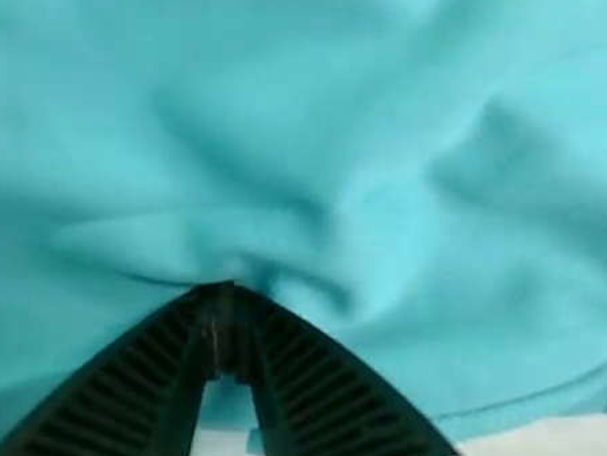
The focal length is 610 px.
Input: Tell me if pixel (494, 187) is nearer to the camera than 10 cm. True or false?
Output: False.
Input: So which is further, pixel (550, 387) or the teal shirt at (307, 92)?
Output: Pixel (550, 387).
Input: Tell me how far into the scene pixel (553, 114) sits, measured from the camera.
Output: About 12.8 cm.
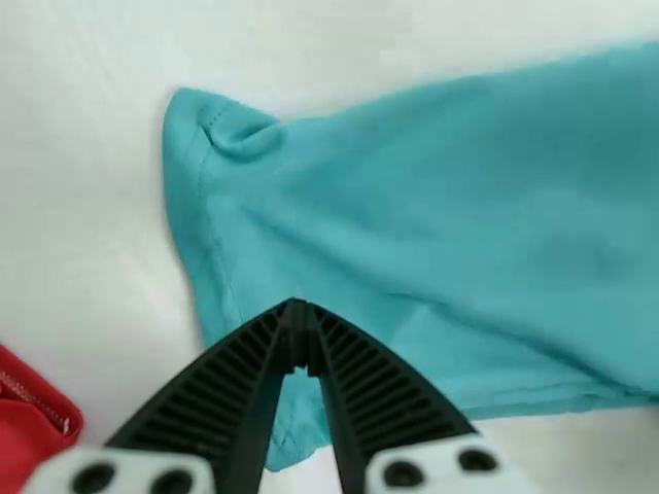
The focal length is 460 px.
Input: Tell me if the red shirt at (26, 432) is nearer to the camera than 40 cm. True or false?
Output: True.
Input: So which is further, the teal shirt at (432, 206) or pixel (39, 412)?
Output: Pixel (39, 412).
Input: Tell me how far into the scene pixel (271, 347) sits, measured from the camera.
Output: About 10.8 cm.
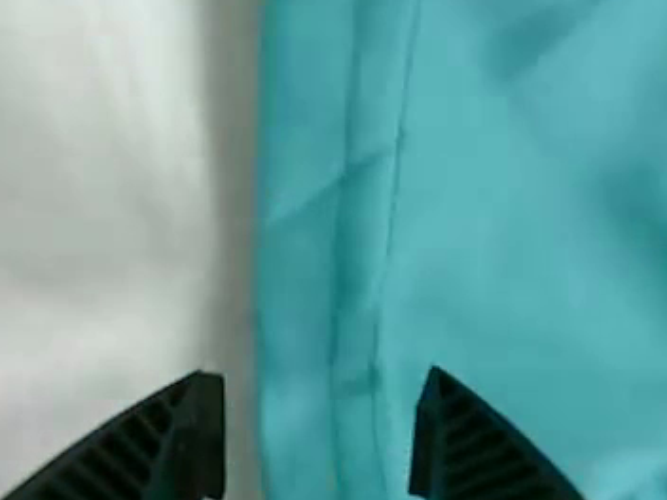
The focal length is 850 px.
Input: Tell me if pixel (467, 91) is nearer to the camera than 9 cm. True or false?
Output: False.
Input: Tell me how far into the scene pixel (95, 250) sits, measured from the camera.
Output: About 14.1 cm.
